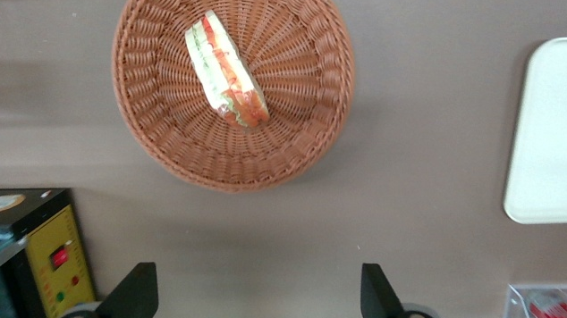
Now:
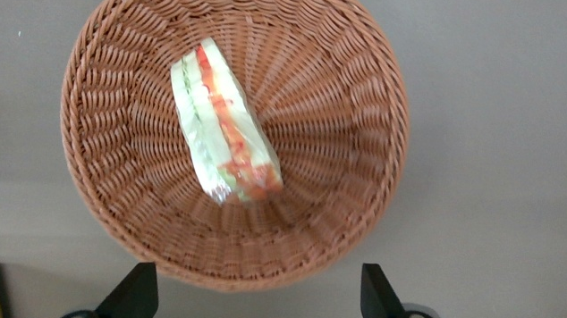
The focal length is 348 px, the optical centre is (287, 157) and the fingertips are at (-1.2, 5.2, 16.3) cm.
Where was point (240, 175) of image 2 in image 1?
[236, 98]
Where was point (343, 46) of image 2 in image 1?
[306, 11]
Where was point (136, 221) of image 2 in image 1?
[167, 146]
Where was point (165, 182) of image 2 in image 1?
[185, 119]
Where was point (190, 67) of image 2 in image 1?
[199, 32]
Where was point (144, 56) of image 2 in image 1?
[165, 26]
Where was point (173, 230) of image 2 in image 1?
[193, 153]
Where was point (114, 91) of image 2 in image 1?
[146, 53]
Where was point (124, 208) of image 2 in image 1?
[158, 137]
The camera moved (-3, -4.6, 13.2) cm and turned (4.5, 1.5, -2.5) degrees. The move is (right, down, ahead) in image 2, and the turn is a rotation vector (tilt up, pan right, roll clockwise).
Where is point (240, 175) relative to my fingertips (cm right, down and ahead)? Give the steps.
Match in image 1: (236, 98)
Lens distortion: small
Corrected for the turn = (236, 98) rotated by (-4.5, -1.5, 2.5) degrees = (229, 123)
Disparity in y = 123 − 175 = -52 px
Pixels from centre = 123 − 157 = -34 px
Depth = (focal length × move down − pixels from centre × move ahead) / disparity = (348 × (-4.6) − (-34) × 13.2) / (-52) = (-1600.8 − (-448.8)) / (-52) = -1152 / (-52) = 22.2 cm
Right of the camera = (x − centre x) × depth / focal length = (240 − 287) × 22.2 / 348 = -3.0 cm
Down from the camera = (y − centre y) × depth / focal length = (175 − 157) × 22.2 / 348 = 1.1 cm
Offset = (right, down, depth) − fingertips = (-3.0, 1.1, 22.2) − (-1.2, 5.2, 16.3) = (-1.8, -4.1, 5.9) cm
Between the fingers? no
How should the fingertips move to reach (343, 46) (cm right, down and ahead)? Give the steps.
Match in image 1: (306, 11)
Lens distortion: small
Corrected for the turn = (306, 11) rotated by (-4.5, -1.5, 2.5) degrees = (302, 43)
Disparity in x = 302 − 343 = -41 px
Pixels from centre = 302 − 287 = 15 px
Depth = (focal length × move right − pixels from centre × move ahead) / disparity = (348 × (-3) − 15 × 13.2) / (-41) = (-1044 − 198) / (-41) = -1242 / (-41) = 30.3 cm
Right of the camera = (x − centre x) × depth / focal length = (343 − 287) × 30.3 / 348 = 4.9 cm
Down from the camera = (y − centre y) × depth / focal length = (46 − 157) × 30.3 / 348 = -9.7 cm
Offset = (right, down, depth) − fingertips = (4.9, -9.7, 30.3) − (-1.2, 5.2, 16.3) = (6.1, -14.9, 14.0) cm
Between the fingers? no
